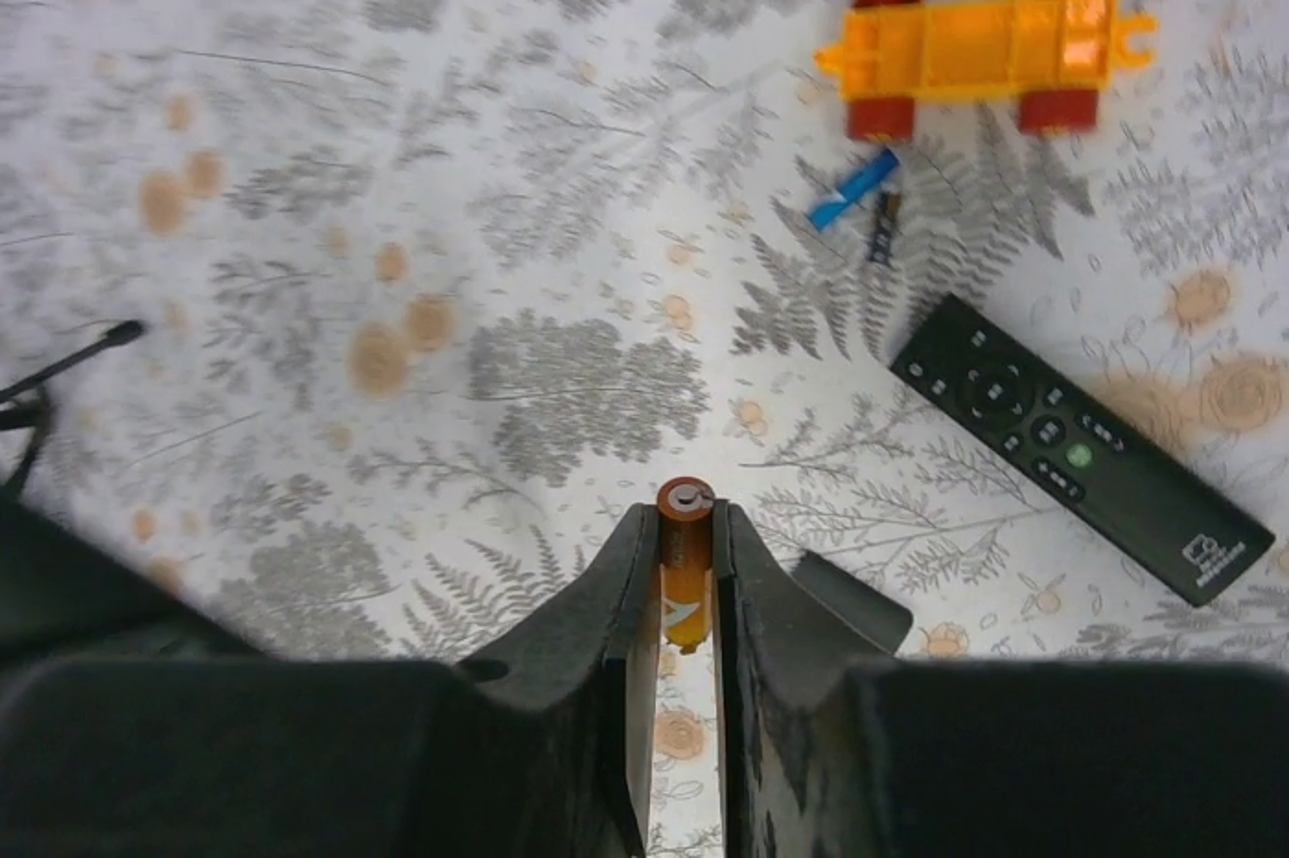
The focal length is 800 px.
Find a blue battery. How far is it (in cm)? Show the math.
Pixel: (853, 186)
Edge pixels: (813, 226), (894, 154)
Size in pixels = sqrt((894 - 813)^2 + (226 - 154)^2) = 108 px
Real size ≈ 4.3 cm
Depth = focal length * real size / size in pixels = 800 * 4.3 / 108 = 31.9 cm
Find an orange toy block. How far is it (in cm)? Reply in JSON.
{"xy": [980, 48], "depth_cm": 29.4}
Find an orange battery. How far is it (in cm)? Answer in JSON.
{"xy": [685, 601], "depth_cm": 15.3}
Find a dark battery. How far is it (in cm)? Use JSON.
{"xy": [881, 229], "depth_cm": 32.7}
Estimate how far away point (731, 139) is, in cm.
35.1
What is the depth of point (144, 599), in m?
0.205
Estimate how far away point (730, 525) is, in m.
0.130
